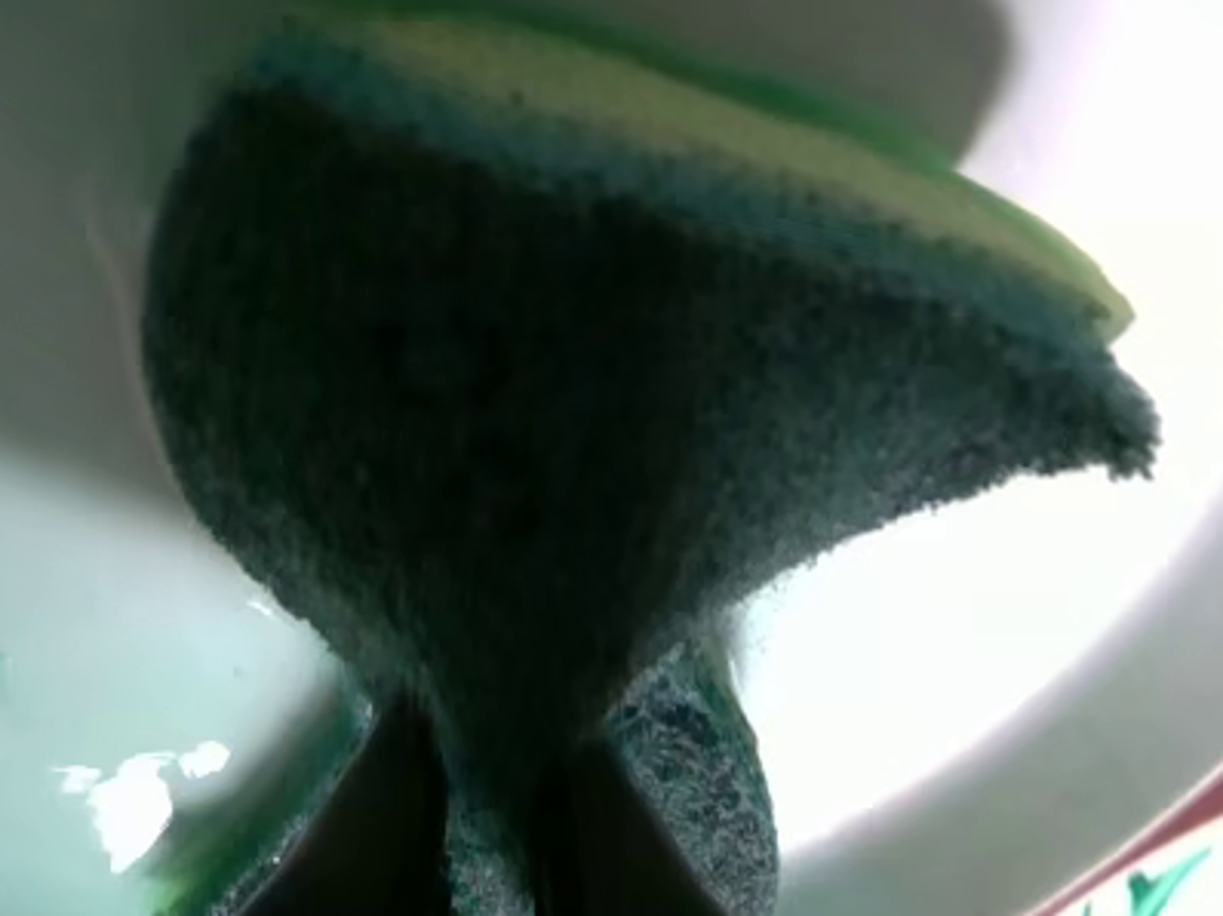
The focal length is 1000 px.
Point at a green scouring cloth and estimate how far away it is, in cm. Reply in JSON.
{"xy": [597, 330], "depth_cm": 7.0}
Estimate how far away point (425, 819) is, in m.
0.069
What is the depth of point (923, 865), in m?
0.155
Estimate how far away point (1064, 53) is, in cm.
8.7
